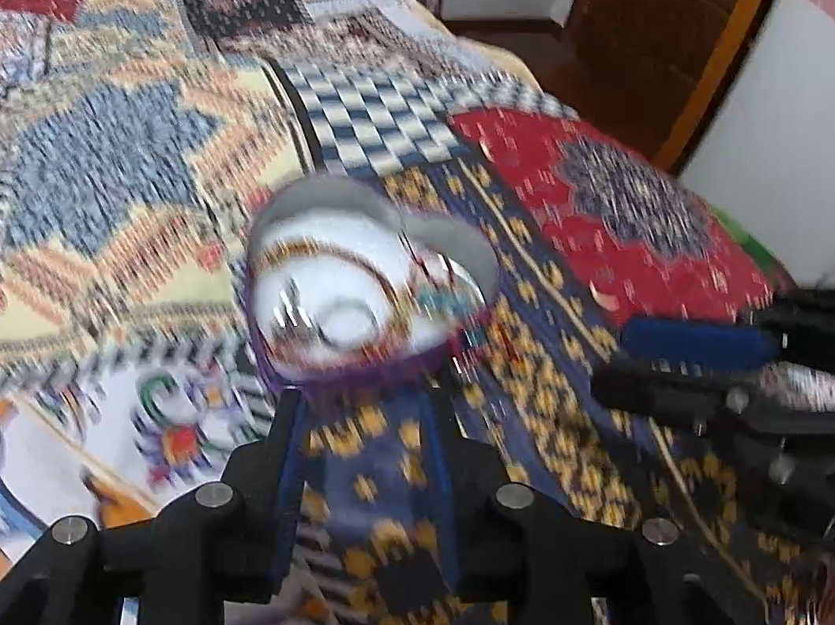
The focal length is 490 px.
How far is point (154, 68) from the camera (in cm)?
27.4
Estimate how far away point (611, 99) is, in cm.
165.7
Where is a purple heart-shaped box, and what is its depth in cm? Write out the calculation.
Location: (442, 234)
Opposite edges: (244, 278), (496, 299)
Span in the image = √((496 − 244)² + (299 − 278)²) = 253 px
Real span ≈ 9.4 cm
Depth = focal length × real span / span in the image = 490 × 9.4 / 253 = 18.2 cm
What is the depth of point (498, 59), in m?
0.490
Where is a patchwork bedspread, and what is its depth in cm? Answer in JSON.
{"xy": [56, 170], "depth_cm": 21.6}
